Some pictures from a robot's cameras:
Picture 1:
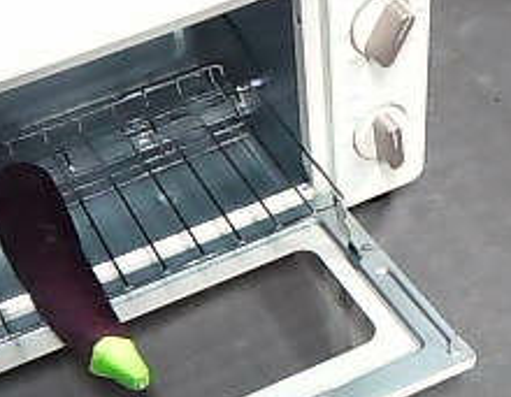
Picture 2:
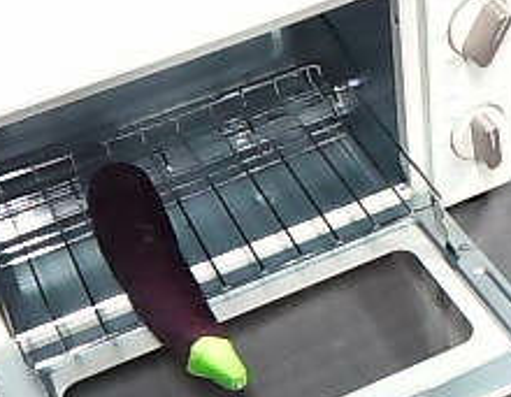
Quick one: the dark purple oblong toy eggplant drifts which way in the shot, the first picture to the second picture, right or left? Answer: right
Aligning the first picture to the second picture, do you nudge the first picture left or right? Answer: right
